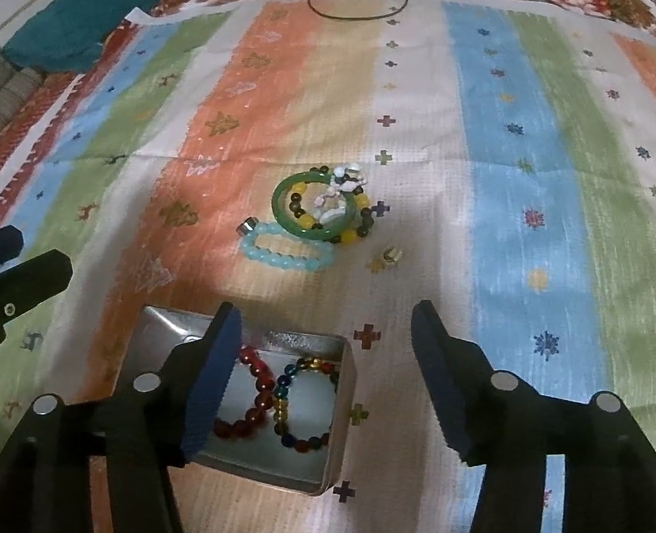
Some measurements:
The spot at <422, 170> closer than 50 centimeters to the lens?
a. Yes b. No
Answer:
a. Yes
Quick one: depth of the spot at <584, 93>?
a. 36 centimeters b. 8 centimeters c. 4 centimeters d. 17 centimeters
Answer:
a. 36 centimeters
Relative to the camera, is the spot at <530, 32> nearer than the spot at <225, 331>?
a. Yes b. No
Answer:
b. No
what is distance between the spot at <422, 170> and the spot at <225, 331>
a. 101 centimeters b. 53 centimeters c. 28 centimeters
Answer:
c. 28 centimeters
